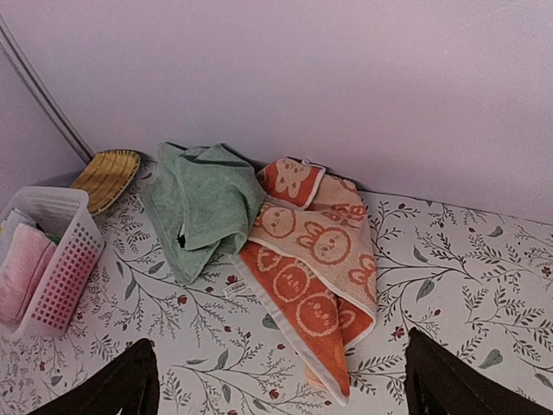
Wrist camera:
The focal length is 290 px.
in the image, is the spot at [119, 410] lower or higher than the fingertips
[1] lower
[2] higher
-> [1]
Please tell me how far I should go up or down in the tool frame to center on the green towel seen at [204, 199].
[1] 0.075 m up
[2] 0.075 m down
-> [2]
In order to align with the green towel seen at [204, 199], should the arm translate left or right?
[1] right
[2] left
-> [2]
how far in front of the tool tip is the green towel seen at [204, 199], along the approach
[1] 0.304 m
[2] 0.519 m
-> [1]
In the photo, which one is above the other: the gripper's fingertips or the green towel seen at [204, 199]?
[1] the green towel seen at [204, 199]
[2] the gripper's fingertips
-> [1]
